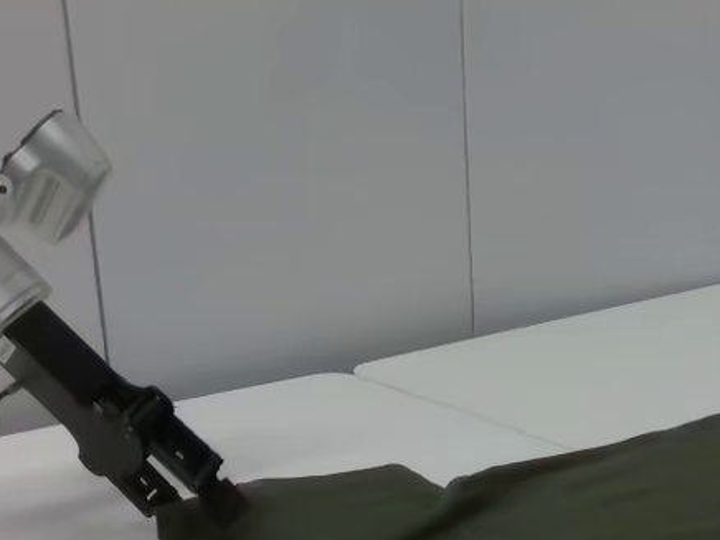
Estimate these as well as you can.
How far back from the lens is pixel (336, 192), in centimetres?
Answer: 99.7 cm
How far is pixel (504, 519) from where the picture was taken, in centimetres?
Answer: 55.2 cm
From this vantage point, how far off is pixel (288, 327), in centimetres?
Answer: 98.9 cm
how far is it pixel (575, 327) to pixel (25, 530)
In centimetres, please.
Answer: 63.8 cm
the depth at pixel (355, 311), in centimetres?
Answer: 102.4 cm
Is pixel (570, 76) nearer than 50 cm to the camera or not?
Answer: no
